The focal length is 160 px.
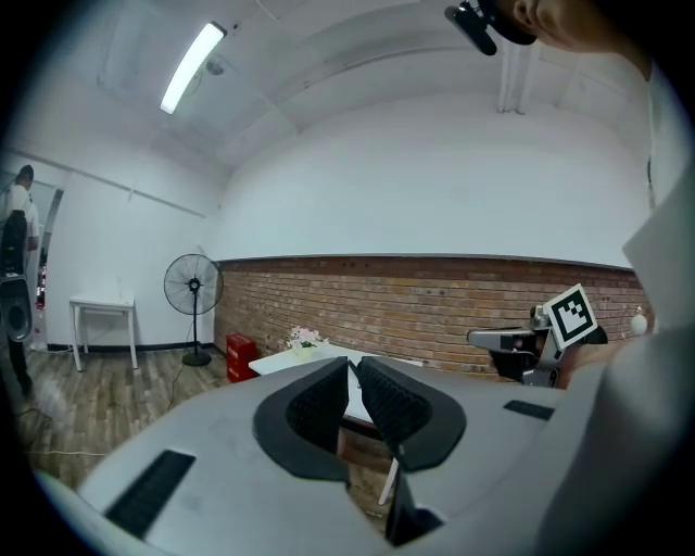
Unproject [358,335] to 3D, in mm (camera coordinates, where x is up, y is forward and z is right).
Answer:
(-421, 1171, 58)

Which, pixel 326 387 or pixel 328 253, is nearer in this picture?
pixel 326 387

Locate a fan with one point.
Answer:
[193,288]

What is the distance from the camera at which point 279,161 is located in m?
1.710

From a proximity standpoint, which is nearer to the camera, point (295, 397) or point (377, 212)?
point (295, 397)

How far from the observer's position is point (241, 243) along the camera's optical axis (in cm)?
177.6

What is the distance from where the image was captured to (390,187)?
1.063 meters

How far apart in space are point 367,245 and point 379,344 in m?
0.690

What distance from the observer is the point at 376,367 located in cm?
9.1

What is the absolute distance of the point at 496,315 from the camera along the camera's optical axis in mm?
808

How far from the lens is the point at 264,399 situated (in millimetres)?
56

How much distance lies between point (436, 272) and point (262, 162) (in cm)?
261.4

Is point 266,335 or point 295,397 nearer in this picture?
point 295,397

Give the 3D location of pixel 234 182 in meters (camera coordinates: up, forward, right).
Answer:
(1.636, 2.245, -2.011)

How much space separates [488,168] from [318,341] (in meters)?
1.569

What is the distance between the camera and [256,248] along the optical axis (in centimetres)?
161.6

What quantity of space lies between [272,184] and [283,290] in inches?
50.15

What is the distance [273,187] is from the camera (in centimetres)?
165.8
